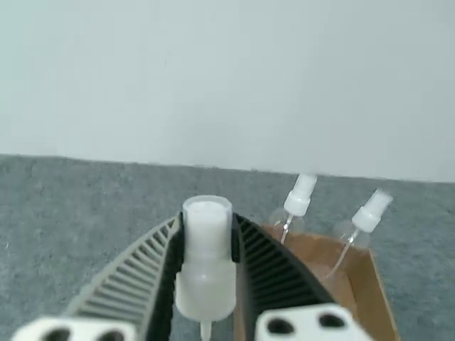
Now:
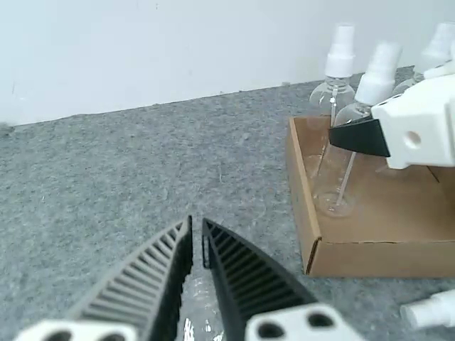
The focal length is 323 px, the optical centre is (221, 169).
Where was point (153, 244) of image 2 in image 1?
on the gripper
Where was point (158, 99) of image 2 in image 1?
[139, 153]
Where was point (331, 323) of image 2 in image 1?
on the gripper
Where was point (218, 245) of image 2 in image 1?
on the gripper
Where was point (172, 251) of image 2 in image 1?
on the gripper
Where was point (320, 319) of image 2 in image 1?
on the gripper
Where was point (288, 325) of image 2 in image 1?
on the gripper
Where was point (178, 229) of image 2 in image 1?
on the gripper
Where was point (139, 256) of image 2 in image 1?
on the gripper
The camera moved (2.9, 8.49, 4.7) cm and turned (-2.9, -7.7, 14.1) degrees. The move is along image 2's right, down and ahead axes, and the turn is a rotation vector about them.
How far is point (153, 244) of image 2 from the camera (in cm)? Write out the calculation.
Same point in image 1: it moves with the camera, so can't triangulate
Estimated depth: about 10.8 cm
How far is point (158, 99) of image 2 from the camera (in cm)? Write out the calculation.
Same point in image 1: (139, 153)
Lens distortion: small
Corrected for the turn = (139, 153) rotated by (2.9, 7.7, -14.1) degrees = (180, 152)
Parallax in y = 152 - 99 = 53 px
Pixels from centre = 152 - 169 = -17 px
Depth = (focal length * move down - pixels from centre * move ahead) / parallax = (323 * 8.49 - (-17) * 4.7) / 53 = (2742.27 - (-79.9)) / 53 = 2822.17 / 53 = 53.2 cm
